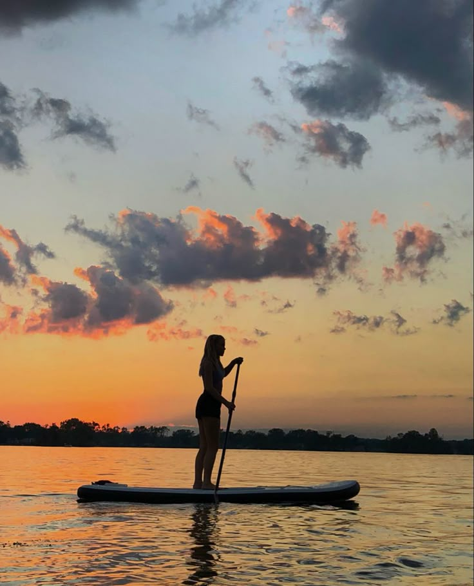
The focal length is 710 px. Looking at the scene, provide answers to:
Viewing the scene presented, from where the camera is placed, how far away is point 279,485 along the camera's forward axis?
21.0 m

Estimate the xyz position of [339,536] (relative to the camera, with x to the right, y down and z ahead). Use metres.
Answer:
(1.33, 3.19, 9.27)

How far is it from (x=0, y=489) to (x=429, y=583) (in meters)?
12.5

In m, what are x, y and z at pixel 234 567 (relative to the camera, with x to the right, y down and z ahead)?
(-0.03, 2.62, 6.77)

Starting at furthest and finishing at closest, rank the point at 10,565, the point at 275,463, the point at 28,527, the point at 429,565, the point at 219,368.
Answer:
the point at 275,463 → the point at 219,368 → the point at 28,527 → the point at 429,565 → the point at 10,565

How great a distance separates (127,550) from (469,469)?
62.1 metres

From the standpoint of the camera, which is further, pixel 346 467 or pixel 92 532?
pixel 346 467

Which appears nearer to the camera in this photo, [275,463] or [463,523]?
[463,523]

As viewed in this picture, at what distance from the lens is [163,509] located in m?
11.5

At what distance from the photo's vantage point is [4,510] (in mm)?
11484

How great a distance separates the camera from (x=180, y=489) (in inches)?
495

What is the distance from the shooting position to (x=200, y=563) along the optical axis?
6.93 meters

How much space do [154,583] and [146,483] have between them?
15.3m

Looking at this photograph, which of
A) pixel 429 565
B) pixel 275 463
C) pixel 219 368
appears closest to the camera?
pixel 429 565

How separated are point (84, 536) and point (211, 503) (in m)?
4.05

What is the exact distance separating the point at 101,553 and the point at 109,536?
3.99ft

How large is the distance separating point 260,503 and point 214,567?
6098mm

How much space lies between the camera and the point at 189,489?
1266cm

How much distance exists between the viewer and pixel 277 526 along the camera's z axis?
9.82 meters

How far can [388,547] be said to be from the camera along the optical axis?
28.9 feet

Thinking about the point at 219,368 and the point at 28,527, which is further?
the point at 219,368

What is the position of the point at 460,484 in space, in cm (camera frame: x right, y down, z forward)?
(979, 838, 3100)

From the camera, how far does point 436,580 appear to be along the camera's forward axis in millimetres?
7141
